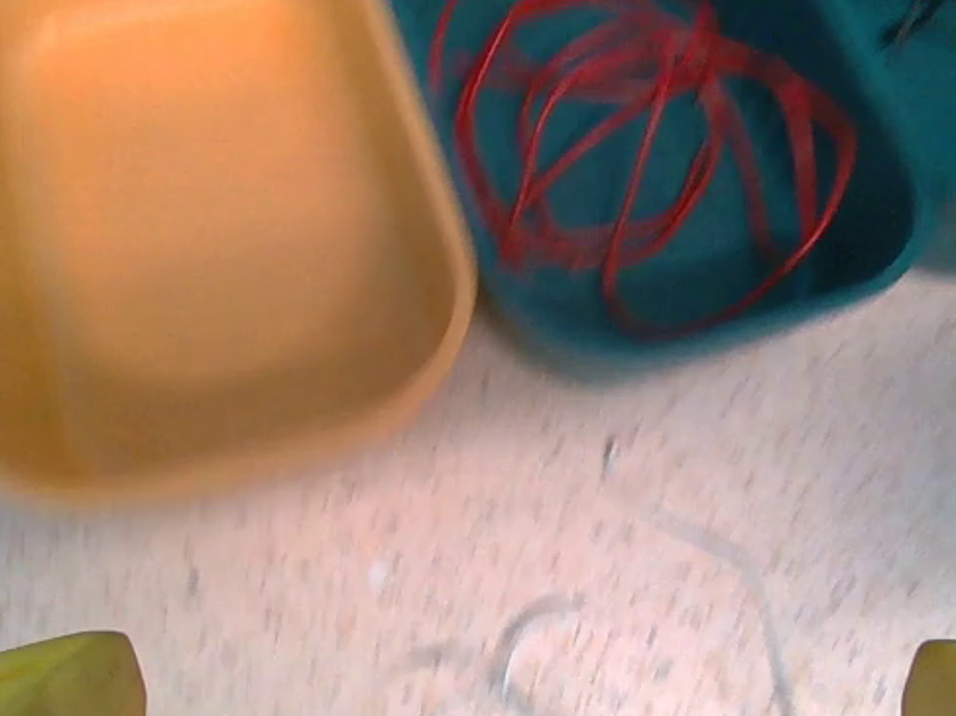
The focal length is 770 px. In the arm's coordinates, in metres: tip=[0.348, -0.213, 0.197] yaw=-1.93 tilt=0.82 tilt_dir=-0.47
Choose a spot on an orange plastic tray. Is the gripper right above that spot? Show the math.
Orange plastic tray: at (191, 262)
Spot straight below the gripper: (459, 674)
Offset right in the picture ≈ -0.111 m
Offset up in the picture ≈ 0.152 m
Picture right, in the arm's axes = (cos(yaw), sin(yaw)) = (cos(-1.93), sin(-1.93)) = (-0.352, -0.936)
Picture up, in the arm's axes = (-sin(yaw), cos(yaw)) = (0.936, -0.352)
Move = offset right × picture right + offset up × picture up = -0.111 × (-0.352, -0.936) + 0.152 × (0.936, -0.352) = (0.181, 0.050) m
New position = tip + move = (0.348, -0.213) + (0.181, 0.050) = (0.529, -0.163) m
Distance to move = √(0.181² + 0.050²) = 0.188 m
Lined up (within 0.02 m)? 0.188 ≥ 0.02, so no
